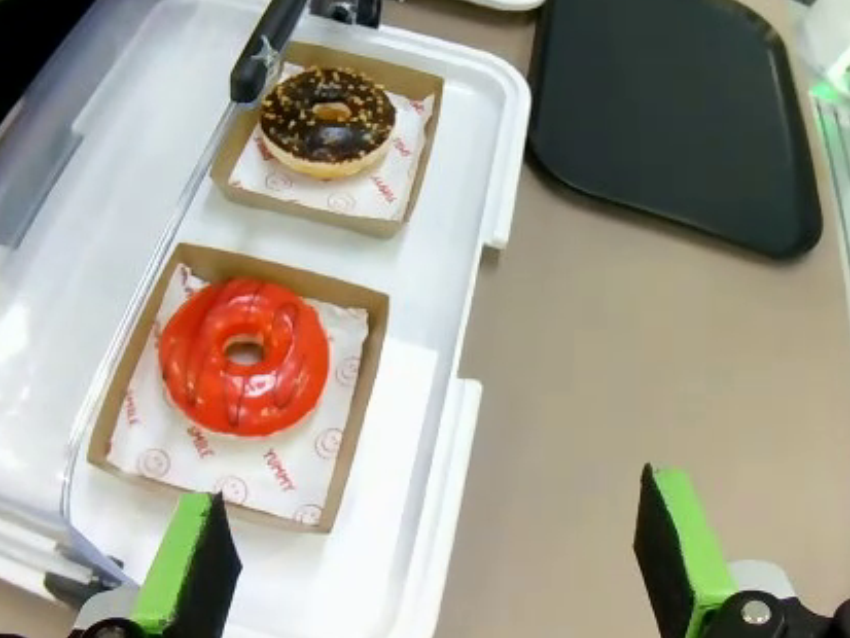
open gripper how much for the chocolate donut near [328, 118]? Reply in plain English.
Answer: 9.1cm
How wide is the red-glazed donut near [268, 396], for grasping purposes? Reply in plain English.
Answer: 9.1cm, roughly.
Which is closer to where the photo was taken from, the red-glazed donut near [268, 396] or the chocolate donut near [328, 118]? Reply in plain English.
Answer: The red-glazed donut is in front.
